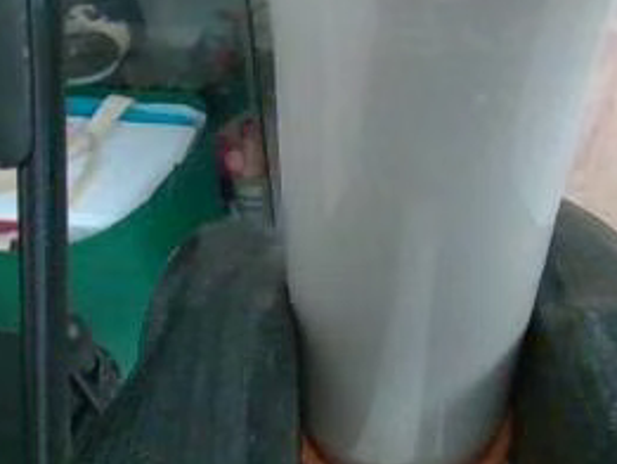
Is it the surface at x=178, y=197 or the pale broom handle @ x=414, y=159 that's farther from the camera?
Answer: The surface at x=178, y=197 sits farther back.
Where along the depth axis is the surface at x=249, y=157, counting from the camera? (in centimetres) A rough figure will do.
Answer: Somewhere near 109 cm.
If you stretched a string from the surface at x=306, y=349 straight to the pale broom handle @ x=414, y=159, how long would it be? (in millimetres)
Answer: The distance is about 24 mm.
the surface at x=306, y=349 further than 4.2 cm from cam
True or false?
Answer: True.
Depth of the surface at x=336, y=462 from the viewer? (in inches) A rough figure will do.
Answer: 3 in or so.
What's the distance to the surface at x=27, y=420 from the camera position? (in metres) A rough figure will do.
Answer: Roughly 0.45 m.
